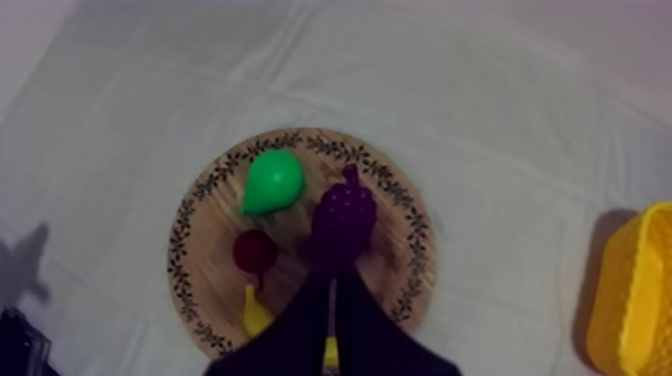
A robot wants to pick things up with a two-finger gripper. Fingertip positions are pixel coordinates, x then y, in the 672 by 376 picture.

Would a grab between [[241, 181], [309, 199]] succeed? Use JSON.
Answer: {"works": true}

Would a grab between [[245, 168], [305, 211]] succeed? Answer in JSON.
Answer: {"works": true}

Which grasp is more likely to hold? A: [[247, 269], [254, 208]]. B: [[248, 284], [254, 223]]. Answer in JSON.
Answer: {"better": "B", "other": "blocked"}

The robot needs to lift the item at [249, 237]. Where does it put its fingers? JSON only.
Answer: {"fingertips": [[240, 280], [273, 228]]}

